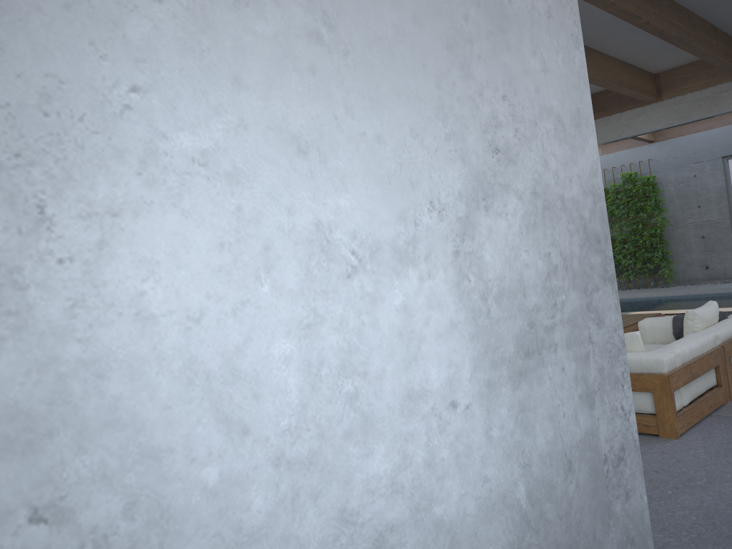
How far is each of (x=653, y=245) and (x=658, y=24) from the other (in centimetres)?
790

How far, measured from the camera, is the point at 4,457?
0.76m

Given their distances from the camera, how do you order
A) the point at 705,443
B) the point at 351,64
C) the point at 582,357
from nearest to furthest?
the point at 351,64
the point at 582,357
the point at 705,443

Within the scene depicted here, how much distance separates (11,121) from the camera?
31.4 inches

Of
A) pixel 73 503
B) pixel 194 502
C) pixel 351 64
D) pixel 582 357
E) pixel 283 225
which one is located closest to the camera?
pixel 73 503

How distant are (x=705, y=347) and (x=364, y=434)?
422 centimetres

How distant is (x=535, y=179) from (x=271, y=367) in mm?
897

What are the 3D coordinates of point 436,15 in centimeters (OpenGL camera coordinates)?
(15, 57, -138)

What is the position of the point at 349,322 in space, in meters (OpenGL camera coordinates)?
(-0.03, -0.09, -1.14)

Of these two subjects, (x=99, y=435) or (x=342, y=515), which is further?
(x=342, y=515)

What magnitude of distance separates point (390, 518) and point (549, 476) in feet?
1.73

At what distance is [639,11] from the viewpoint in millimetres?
6106

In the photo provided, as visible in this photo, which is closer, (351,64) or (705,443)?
(351,64)

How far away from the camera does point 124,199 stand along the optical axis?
886 millimetres

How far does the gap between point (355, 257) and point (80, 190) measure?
49 centimetres

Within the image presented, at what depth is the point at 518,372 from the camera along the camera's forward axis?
147 centimetres

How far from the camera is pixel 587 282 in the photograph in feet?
5.63

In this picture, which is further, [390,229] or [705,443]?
[705,443]

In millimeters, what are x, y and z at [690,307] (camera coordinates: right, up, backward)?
(5309, -544, -10381)

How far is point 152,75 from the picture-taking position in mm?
930

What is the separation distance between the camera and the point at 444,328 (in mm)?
1313

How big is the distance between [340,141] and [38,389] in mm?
649

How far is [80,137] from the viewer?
2.80 ft
